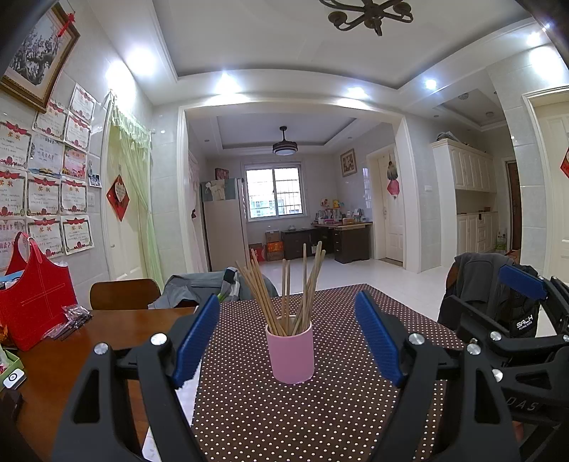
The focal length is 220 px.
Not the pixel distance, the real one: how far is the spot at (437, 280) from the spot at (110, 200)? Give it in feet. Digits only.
12.0

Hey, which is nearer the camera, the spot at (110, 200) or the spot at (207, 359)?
spot at (207, 359)

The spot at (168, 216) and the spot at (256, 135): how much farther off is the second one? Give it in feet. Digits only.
5.1

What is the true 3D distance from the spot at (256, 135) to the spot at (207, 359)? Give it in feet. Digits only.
12.7

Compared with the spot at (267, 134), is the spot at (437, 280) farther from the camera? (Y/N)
N

